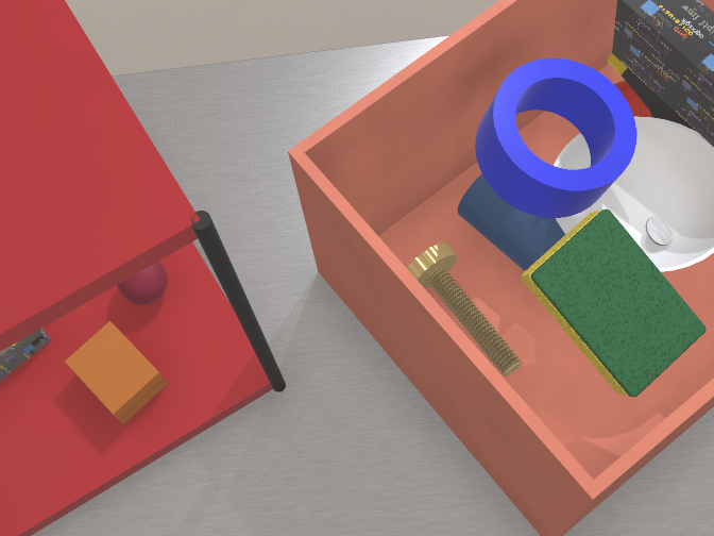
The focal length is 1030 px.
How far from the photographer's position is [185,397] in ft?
2.79

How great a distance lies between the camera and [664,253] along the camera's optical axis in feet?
2.57

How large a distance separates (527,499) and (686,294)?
24.1 cm

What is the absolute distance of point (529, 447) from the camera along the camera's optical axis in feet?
2.14

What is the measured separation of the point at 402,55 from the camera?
0.98 metres

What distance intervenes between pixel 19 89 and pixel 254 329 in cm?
22.6

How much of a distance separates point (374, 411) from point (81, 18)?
0.79 m

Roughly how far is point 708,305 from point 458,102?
277 millimetres

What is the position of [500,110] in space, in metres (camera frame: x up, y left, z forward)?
(0.114, -0.104, 0.746)

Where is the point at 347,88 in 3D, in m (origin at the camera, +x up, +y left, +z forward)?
(0.169, 0.009, 0.972)

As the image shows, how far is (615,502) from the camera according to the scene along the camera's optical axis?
81.5cm

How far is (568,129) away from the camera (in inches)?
36.97

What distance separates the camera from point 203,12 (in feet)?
4.55

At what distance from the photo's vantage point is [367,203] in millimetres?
838

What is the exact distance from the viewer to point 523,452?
67.6 centimetres

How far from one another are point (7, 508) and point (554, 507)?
1.416 feet

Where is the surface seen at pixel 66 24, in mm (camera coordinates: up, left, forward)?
(145, 173, 614)

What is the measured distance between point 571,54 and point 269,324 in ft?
1.14
